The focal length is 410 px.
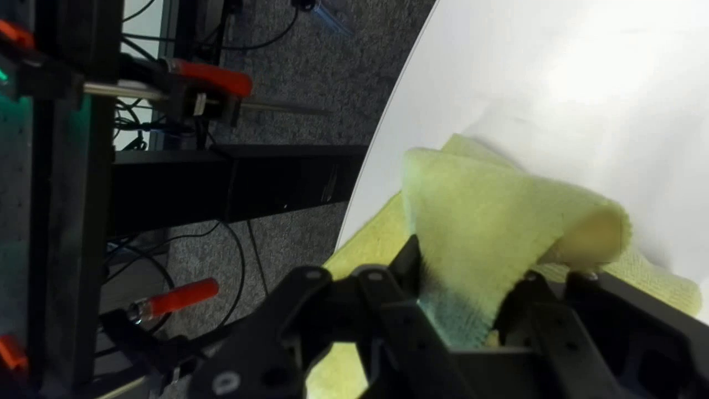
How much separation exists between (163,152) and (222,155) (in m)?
0.065

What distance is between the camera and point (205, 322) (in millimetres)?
1609

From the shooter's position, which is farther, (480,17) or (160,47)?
(160,47)

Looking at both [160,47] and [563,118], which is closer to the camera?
[563,118]

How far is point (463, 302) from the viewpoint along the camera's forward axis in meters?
0.136

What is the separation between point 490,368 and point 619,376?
0.042m

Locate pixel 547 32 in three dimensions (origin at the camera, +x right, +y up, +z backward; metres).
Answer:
(0.092, 0.081, -0.195)

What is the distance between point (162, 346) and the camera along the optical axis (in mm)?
348

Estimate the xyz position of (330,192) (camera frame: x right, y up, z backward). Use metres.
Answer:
(-0.039, 0.015, -0.612)

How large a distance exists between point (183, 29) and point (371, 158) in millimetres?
1398

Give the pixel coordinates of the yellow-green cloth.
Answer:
(488, 210)

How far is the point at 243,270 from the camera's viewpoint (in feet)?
4.717

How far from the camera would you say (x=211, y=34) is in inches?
53.98

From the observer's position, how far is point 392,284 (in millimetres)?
120

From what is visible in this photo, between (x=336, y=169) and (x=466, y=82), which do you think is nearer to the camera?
(x=466, y=82)

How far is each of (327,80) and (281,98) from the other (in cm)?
18.1

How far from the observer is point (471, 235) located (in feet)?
0.457

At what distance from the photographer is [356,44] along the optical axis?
1.089m
